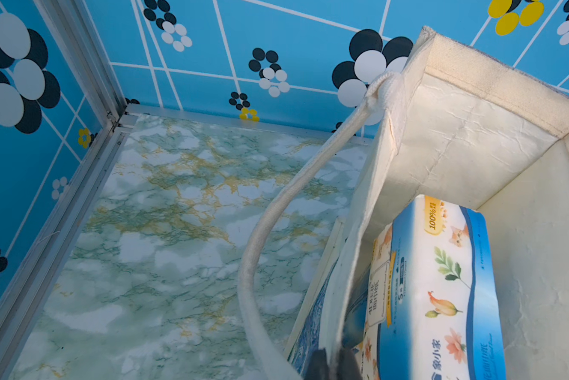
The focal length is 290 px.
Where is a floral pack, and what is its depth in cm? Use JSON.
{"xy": [431, 353], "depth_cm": 17.4}
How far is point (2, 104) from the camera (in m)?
0.34
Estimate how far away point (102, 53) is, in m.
0.47
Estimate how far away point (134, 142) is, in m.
0.47
